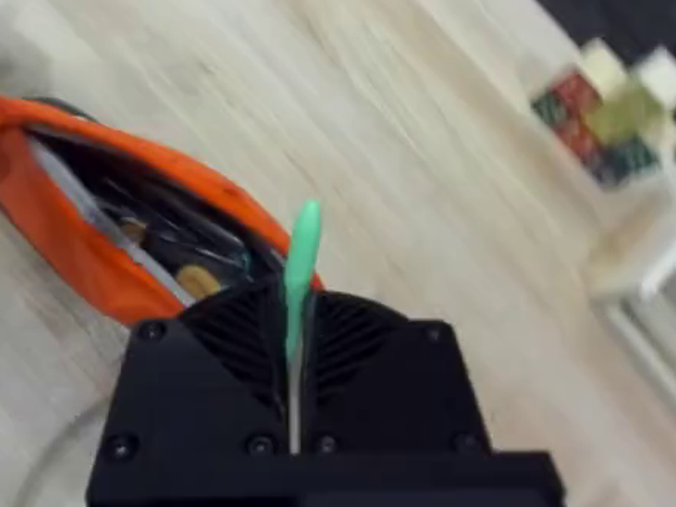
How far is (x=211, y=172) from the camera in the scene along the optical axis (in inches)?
11.43

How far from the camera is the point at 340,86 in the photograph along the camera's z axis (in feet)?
1.40

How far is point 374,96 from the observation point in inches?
17.06

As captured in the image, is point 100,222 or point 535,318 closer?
point 100,222

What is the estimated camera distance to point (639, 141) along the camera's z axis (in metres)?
0.42

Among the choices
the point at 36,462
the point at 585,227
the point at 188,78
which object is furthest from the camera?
the point at 585,227

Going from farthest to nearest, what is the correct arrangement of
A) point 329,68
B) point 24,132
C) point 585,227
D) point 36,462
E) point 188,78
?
point 585,227 → point 329,68 → point 188,78 → point 36,462 → point 24,132

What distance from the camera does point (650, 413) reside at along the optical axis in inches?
17.52

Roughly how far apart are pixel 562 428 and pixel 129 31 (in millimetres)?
420

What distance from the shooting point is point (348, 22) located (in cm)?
44.0

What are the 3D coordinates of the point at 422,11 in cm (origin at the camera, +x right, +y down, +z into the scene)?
(6.7, -19.4, 46.0)

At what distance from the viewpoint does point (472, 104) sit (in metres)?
0.46

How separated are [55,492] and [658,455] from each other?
0.42 meters

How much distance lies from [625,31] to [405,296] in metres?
1.59

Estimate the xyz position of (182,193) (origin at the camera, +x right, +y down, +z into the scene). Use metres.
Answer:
(-0.092, -0.036, 0.327)

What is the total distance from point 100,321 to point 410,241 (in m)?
0.22

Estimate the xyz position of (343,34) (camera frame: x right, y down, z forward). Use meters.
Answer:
(0.004, -0.169, 0.436)

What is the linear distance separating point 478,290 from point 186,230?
217mm

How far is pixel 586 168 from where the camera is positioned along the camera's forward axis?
1.546 ft

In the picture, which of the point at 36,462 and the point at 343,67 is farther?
the point at 343,67

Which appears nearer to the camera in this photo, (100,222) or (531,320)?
(100,222)

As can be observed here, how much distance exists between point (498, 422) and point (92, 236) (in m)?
0.30

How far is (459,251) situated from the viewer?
0.43m
